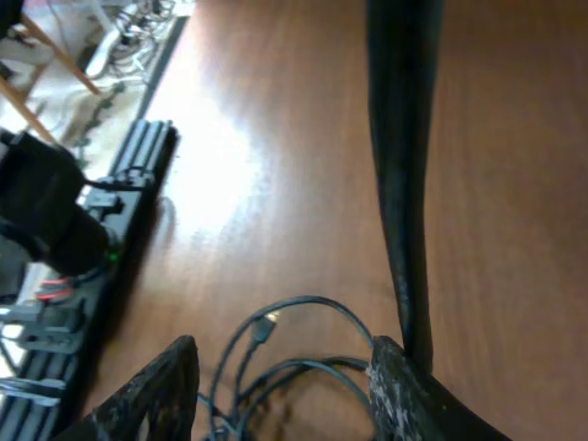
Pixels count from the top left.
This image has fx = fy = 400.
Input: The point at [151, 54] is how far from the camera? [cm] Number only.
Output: 215.2
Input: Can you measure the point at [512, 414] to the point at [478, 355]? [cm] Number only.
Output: 4.6
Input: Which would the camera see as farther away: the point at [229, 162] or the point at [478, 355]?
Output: point at [229, 162]
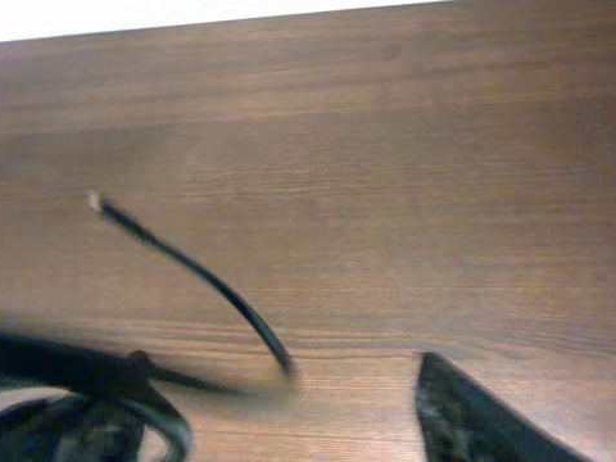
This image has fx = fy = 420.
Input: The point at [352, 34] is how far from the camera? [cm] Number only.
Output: 51.6
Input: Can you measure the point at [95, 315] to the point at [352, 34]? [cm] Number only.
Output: 44.7
